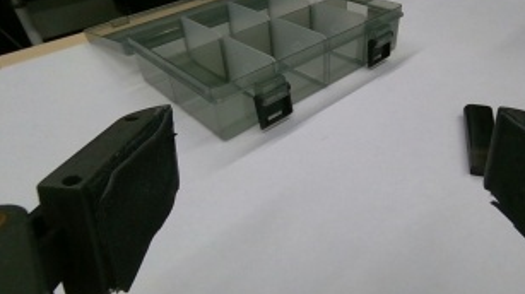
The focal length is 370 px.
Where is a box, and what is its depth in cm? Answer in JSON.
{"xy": [241, 48], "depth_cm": 26.5}
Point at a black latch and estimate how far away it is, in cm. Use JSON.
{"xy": [272, 99], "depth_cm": 24.1}
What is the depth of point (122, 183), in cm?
7.2
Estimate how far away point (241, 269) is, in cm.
16.6
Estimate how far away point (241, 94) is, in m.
0.230
